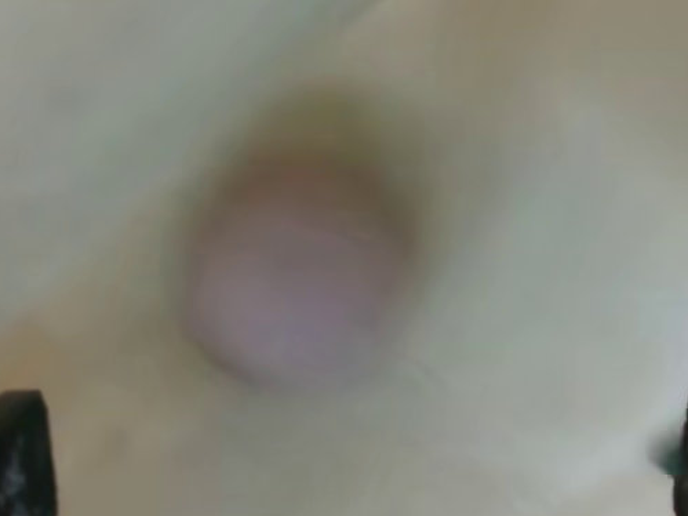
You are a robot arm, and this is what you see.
Prompt: how far apart the surface at x=608, y=498 and the surface at x=251, y=348
In cm, please.
Response: About 11.4 centimetres

Prompt: how far apart the surface at x=207, y=243 and the surface at x=434, y=289
In cm, please.
Response: About 7.4 centimetres

Prompt: how far apart the surface at x=37, y=511 and the surface at x=257, y=236
In cm, please.
Response: About 15.8 centimetres

Prompt: What's the camera's distance to the surface at x=608, y=498? In cm, please.
Response: About 24.2 centimetres

Prompt: Where along the depth axis is the surface at x=434, y=289, counting from the camera? In cm, please.
Response: About 25.4 centimetres

Prompt: Which lies at the greater depth: the surface at x=681, y=295 or the surface at x=37, y=511?
Response: The surface at x=681, y=295

Prompt: Find the depth of the surface at x=207, y=243. In cm, please.
Response: About 26.9 centimetres

Prompt: How far into the scene is the surface at x=257, y=236, counting from the camera? In cm, please.
Response: About 26.5 centimetres

